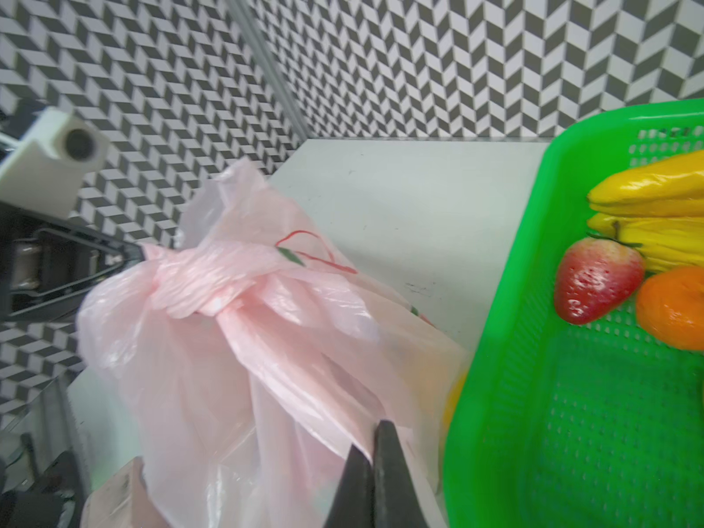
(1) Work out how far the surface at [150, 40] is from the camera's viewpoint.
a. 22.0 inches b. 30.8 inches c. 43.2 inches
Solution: a
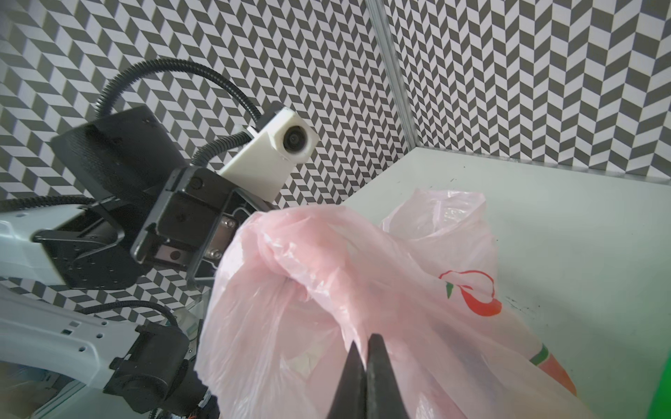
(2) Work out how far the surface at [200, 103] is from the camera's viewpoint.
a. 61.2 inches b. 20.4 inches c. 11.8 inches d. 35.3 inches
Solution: b
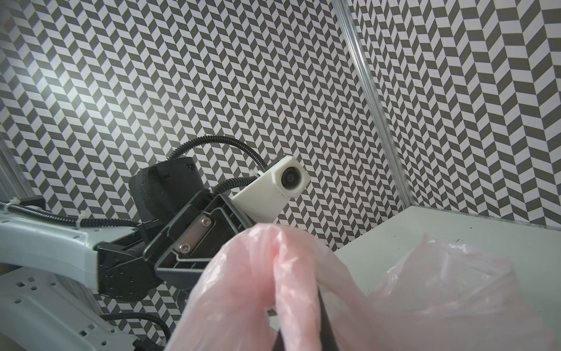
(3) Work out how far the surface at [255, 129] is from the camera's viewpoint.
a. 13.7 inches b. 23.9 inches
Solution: b
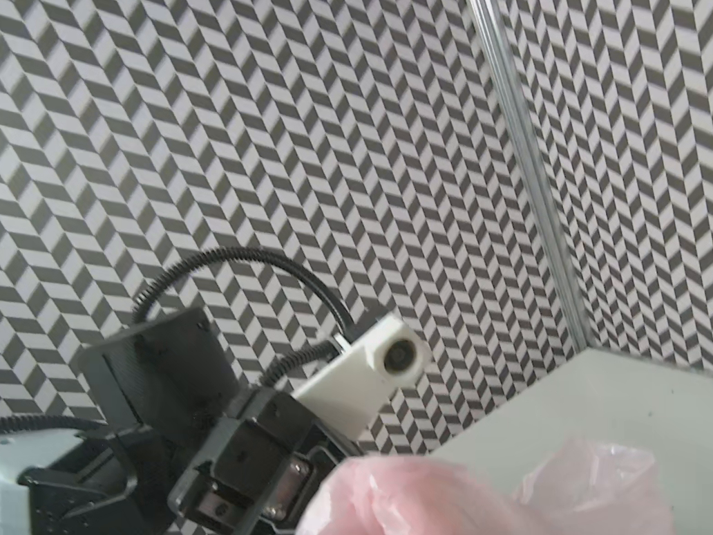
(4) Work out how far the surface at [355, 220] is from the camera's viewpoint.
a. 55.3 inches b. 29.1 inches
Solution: b
